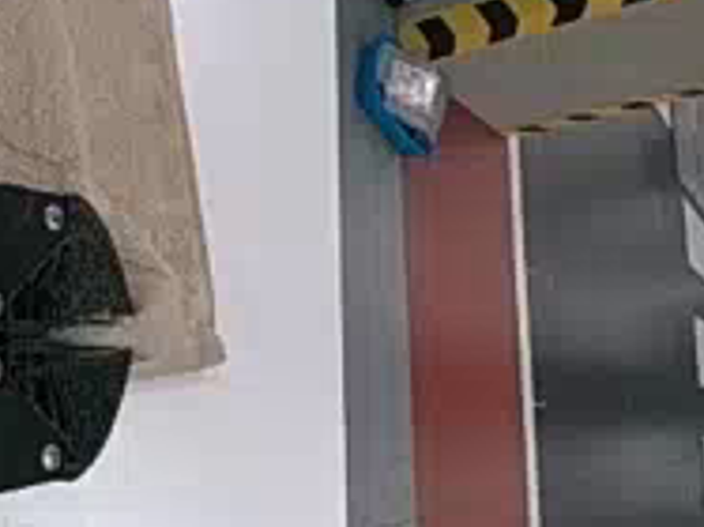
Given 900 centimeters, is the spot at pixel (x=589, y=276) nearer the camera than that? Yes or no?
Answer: yes
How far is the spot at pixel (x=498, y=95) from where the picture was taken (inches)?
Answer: 105.5 inches
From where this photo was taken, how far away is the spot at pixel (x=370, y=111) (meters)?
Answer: 2.202 meters
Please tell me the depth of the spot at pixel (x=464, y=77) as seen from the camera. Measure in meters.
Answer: 2.551 meters
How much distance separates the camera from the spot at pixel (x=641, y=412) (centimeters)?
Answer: 449.1 centimeters
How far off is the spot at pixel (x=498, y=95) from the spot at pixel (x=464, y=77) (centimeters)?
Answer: 18.4 centimeters
